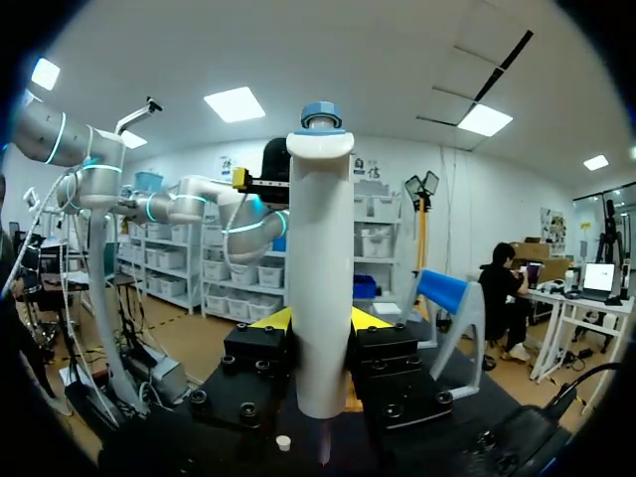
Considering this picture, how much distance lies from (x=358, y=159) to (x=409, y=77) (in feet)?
4.609

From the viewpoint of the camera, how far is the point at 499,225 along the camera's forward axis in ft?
8.001

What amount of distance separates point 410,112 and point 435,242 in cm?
169.6

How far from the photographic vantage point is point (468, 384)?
1.017 feet

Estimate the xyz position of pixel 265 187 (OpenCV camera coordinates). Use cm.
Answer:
(-8.7, -6.9, 31.1)

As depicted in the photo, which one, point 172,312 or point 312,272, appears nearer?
point 312,272

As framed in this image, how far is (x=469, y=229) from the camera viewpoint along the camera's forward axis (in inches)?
98.27

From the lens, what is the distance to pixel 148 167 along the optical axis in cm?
315.5

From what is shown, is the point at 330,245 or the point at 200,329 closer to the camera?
the point at 330,245

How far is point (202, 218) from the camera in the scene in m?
0.701

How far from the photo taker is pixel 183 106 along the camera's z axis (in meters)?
1.879

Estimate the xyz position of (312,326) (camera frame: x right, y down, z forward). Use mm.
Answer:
(-4, 38, 79)

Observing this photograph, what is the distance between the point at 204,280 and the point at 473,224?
3782 mm

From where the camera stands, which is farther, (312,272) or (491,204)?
(491,204)

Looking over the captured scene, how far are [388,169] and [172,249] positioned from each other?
3.504 metres

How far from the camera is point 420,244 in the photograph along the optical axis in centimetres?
198.8

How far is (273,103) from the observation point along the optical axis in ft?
6.835

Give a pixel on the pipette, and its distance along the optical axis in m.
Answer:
(321, 289), 0.079 m
